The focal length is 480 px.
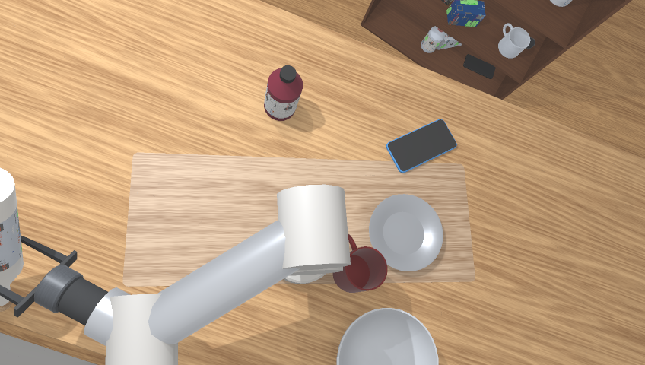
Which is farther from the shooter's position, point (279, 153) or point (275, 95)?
point (279, 153)

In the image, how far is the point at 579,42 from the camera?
231.3cm

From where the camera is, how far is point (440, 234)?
3.269ft

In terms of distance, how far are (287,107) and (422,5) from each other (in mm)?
1150

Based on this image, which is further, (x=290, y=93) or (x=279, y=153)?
(x=279, y=153)

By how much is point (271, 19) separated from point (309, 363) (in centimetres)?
73.1

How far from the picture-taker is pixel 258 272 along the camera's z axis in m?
0.672

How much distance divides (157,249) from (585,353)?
35.42 inches

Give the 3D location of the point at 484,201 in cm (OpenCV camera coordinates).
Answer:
(35.6, 4.1, 105.6)

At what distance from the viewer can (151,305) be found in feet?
2.260

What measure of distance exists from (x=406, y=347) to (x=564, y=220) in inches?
18.60

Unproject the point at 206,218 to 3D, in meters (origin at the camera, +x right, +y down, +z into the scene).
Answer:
(-0.226, 0.070, 0.934)

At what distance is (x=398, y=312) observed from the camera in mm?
899

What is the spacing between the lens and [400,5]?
216.0 cm

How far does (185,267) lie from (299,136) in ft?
1.145

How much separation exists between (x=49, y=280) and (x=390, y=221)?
62.0cm

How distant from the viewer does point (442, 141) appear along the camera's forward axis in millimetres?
1064

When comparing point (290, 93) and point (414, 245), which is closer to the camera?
point (290, 93)

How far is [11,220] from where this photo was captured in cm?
66.2

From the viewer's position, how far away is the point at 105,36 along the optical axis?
0.990 meters

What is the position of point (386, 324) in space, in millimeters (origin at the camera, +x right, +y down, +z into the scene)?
(123, 275, 930)
